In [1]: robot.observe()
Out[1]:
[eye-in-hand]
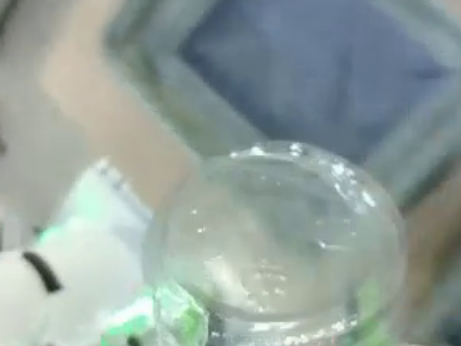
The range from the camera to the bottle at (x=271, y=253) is 108 mm.
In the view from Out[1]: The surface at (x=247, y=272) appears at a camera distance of 106 mm.
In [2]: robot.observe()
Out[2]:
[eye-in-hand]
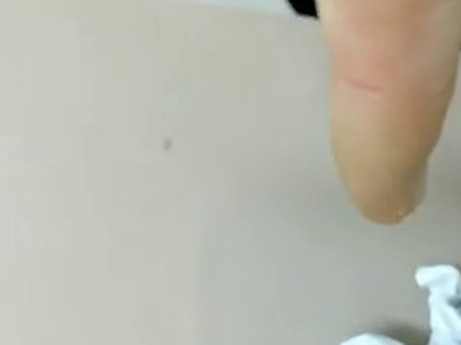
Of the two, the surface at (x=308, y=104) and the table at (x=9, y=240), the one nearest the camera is the surface at (x=308, y=104).
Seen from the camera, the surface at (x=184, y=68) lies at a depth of 193 mm.
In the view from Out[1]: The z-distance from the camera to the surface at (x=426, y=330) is 400 mm.
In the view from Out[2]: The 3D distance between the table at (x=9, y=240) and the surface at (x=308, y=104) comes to 106 mm.
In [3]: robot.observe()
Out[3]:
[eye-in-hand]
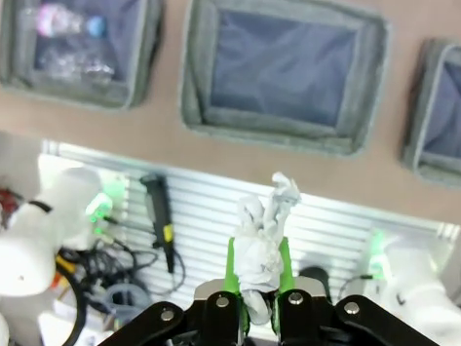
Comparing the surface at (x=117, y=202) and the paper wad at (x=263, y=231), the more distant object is the surface at (x=117, y=202).
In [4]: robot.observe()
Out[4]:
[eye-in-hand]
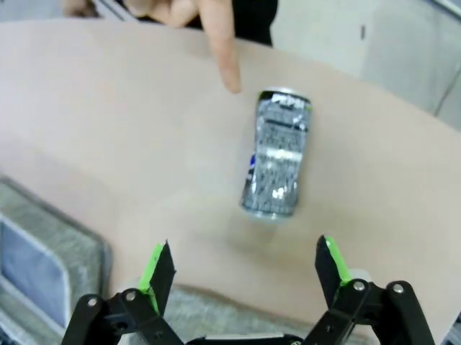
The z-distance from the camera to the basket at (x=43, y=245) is 223 mm.
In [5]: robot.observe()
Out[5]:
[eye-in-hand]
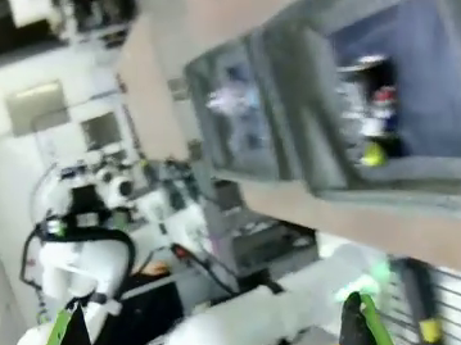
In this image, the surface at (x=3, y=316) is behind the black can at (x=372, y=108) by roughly 4148 mm.
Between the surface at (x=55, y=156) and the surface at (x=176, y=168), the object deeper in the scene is the surface at (x=55, y=156).
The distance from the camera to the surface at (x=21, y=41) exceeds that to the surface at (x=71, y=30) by 821 mm.
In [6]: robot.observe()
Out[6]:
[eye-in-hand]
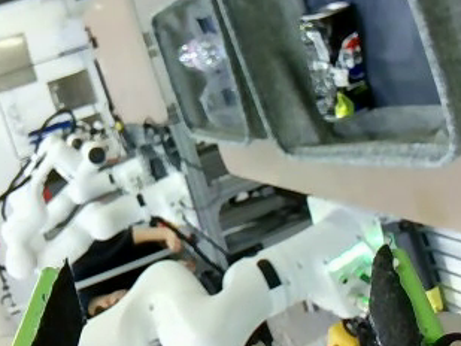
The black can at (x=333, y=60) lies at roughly 521 mm from the camera.
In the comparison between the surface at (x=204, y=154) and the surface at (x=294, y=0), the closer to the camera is the surface at (x=294, y=0).
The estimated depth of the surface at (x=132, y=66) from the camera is 2031 mm.
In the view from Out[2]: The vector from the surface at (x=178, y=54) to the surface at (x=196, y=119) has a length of 23 mm.
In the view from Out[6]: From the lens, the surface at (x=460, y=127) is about 357 mm away.
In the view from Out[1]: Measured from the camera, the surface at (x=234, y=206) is 115 mm away.
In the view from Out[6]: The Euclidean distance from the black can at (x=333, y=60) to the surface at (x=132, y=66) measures 1610 mm.
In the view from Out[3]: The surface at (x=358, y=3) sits 492 mm from the camera.
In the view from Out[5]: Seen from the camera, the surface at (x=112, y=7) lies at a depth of 4705 mm.
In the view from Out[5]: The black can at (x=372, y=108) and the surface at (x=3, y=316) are 5192 mm apart.
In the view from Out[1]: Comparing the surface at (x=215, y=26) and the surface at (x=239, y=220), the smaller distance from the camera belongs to the surface at (x=239, y=220).
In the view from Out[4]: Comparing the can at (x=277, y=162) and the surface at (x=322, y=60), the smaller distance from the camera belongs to the can at (x=277, y=162).
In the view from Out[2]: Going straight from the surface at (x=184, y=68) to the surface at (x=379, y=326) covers 94 mm.
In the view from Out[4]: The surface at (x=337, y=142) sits 252 mm from the camera.
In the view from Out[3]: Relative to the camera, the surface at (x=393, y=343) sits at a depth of 83 mm.
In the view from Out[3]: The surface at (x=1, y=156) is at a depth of 1747 mm.
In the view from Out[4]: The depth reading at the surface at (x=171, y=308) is 268 mm.
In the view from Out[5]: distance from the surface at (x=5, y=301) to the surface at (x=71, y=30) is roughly 3214 mm
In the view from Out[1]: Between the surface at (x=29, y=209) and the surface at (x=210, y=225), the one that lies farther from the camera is the surface at (x=29, y=209).
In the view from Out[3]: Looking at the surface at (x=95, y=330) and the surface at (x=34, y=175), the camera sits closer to the surface at (x=95, y=330).
